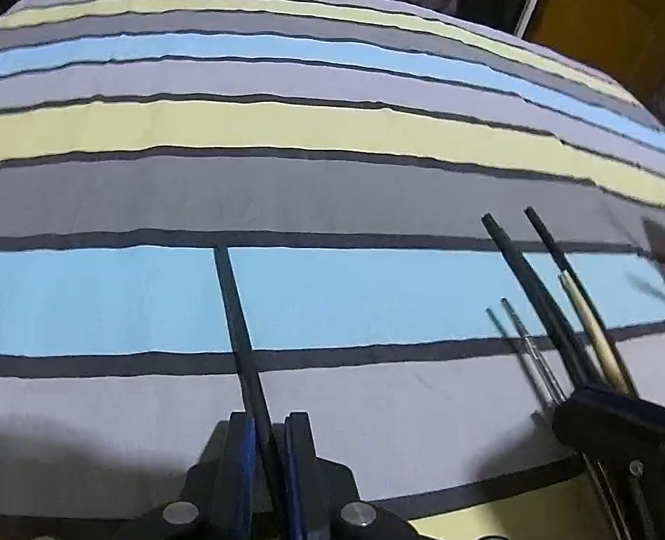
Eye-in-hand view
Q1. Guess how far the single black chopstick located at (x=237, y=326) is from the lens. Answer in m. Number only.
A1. 0.142

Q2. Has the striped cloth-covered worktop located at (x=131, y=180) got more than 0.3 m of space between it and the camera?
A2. Nope

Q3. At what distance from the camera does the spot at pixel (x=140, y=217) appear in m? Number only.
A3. 0.161

